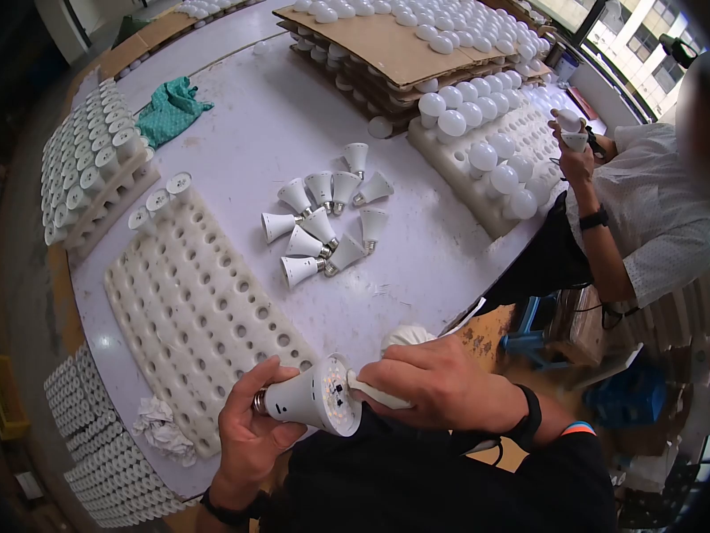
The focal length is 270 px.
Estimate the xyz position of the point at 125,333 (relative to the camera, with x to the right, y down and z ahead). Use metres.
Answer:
(-0.560, 0.165, 0.476)

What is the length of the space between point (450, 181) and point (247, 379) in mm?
633

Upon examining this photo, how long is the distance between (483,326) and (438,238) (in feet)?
3.188

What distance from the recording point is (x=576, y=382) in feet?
3.867

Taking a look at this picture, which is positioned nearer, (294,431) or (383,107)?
(294,431)

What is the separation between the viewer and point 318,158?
649mm

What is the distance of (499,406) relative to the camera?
0.595 ft

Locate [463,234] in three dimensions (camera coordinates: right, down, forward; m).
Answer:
(0.264, -0.078, 0.629)

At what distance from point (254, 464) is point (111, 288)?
2.090 ft

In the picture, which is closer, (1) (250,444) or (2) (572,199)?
(1) (250,444)

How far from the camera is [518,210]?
50.3cm

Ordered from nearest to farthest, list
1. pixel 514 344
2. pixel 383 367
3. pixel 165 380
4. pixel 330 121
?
pixel 383 367 < pixel 165 380 < pixel 330 121 < pixel 514 344

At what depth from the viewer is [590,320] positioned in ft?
2.732

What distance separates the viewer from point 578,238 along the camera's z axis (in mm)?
497

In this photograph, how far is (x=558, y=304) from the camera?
1.042 m

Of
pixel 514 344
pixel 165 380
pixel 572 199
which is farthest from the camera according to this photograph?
pixel 514 344

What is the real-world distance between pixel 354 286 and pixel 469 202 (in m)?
0.347

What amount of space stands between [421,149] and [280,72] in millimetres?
560

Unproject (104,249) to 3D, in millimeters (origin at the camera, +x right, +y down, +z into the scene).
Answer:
(-740, -51, 548)

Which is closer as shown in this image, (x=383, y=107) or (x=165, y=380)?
(x=165, y=380)

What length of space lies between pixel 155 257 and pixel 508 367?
1666 mm

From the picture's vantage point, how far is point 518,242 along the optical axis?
0.645 m

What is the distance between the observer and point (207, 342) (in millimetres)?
489
